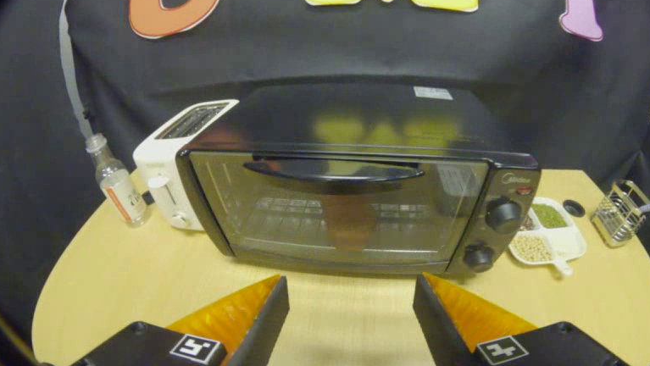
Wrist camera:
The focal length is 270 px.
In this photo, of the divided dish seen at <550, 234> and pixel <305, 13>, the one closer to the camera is the divided dish seen at <550, 234>.
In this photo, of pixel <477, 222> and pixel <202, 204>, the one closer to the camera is pixel <477, 222>.
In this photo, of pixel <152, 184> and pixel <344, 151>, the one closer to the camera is pixel <344, 151>.
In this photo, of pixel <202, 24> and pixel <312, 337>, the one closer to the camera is pixel <312, 337>.
